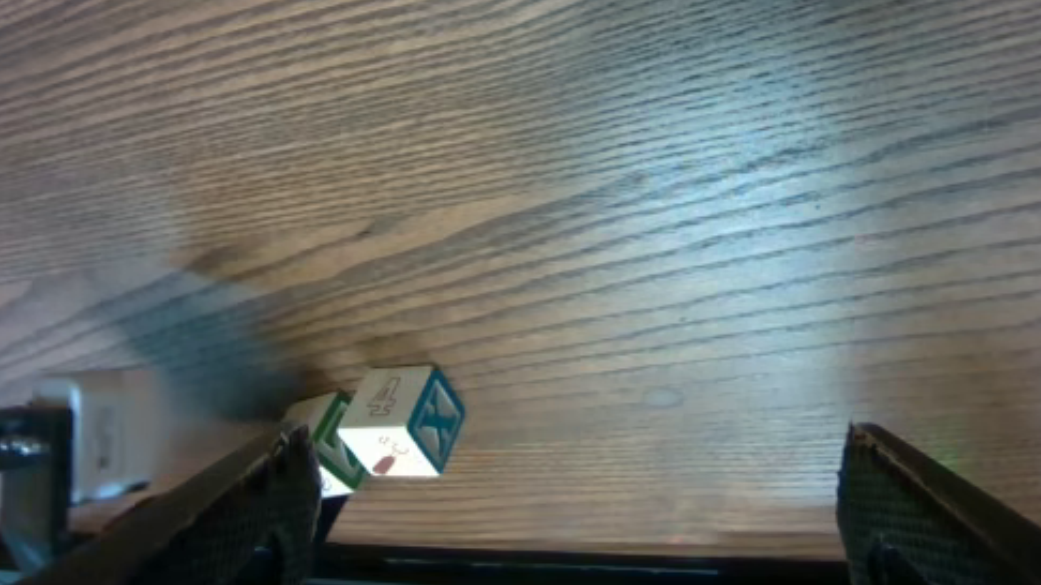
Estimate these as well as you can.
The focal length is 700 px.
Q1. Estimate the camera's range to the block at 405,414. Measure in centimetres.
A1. 24.5 cm

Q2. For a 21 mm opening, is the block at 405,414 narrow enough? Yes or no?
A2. no

